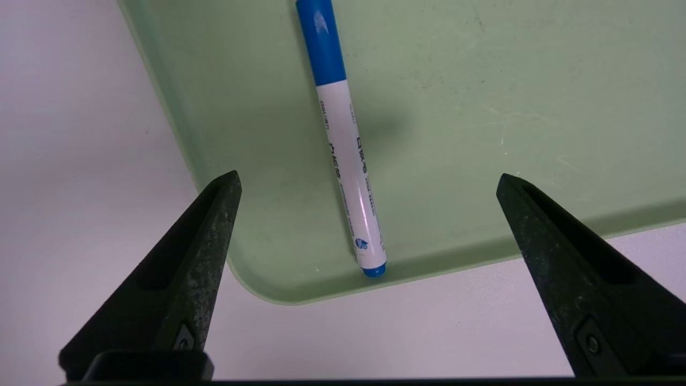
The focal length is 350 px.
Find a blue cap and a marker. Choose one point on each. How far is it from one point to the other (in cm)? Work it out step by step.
Blue cap: at (327, 63), depth: about 15.8 cm
Marker: at (351, 165), depth: about 17.3 cm
Difference in the image plane: about 4.7 cm
Depth difference = 17.3 - 15.8 = 1.5 cm
Straight-line distance = sqrt(difference in the image plane^2 + depth difference^2) = sqrt(4.7^2 + 1.5^2) = 4.9 cm
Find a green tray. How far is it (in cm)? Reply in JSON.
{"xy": [525, 89], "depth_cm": 17.3}
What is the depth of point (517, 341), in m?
0.224
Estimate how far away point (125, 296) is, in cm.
7.1
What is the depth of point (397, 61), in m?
0.171
